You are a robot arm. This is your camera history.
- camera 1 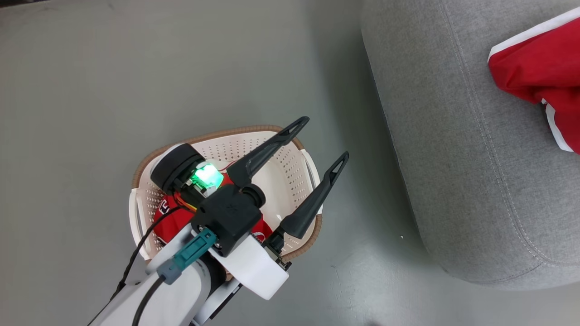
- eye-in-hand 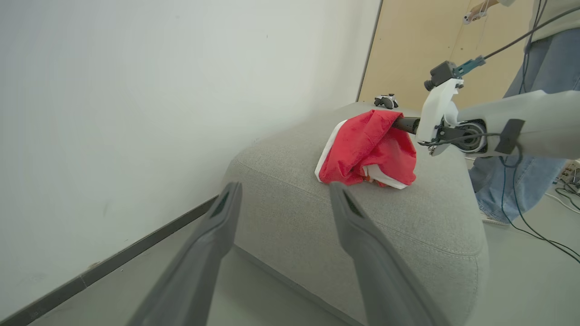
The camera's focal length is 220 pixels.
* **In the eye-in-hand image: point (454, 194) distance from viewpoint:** 44.3 centimetres.
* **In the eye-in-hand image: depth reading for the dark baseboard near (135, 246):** 64.4 centimetres.
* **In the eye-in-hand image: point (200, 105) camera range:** 67.5 centimetres.
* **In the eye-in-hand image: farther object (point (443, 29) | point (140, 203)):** Point (443, 29).
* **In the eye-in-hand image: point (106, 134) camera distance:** 48.6 centimetres.
